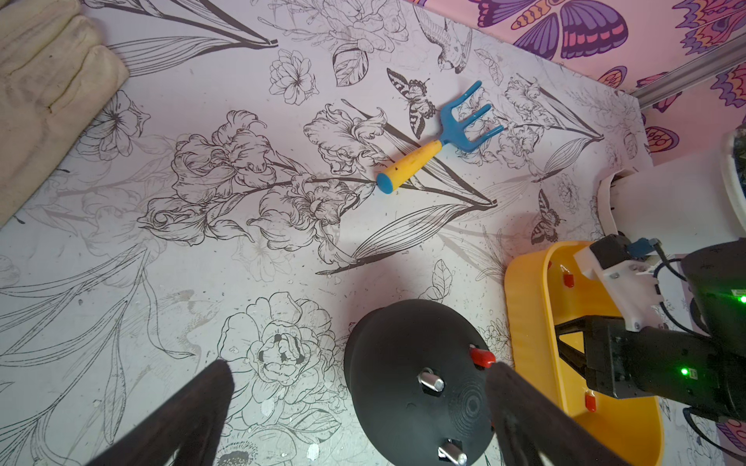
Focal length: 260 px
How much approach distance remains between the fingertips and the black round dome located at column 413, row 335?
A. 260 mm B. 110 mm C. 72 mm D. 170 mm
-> C
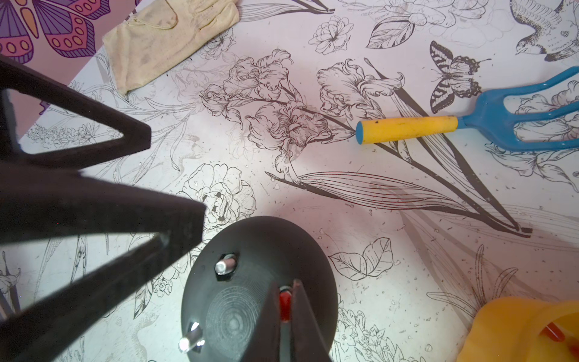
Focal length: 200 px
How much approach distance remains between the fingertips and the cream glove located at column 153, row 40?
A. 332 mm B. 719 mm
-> A
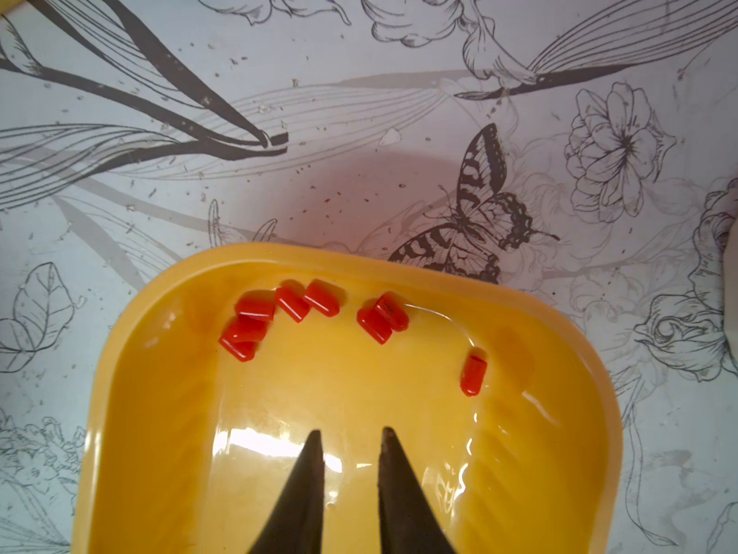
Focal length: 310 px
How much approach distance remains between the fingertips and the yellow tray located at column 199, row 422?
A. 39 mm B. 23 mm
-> A
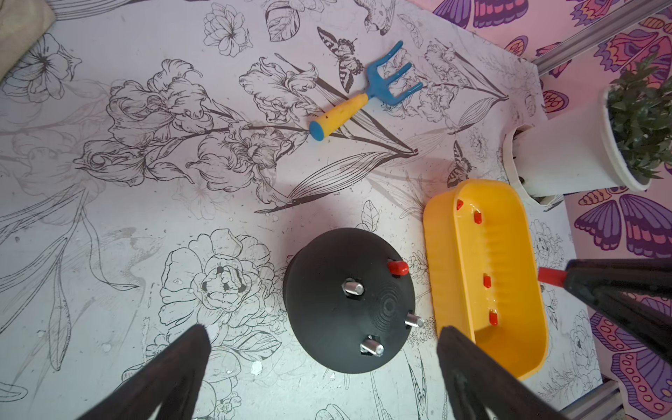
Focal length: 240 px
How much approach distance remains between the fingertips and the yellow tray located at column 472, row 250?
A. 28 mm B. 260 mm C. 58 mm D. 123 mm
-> B
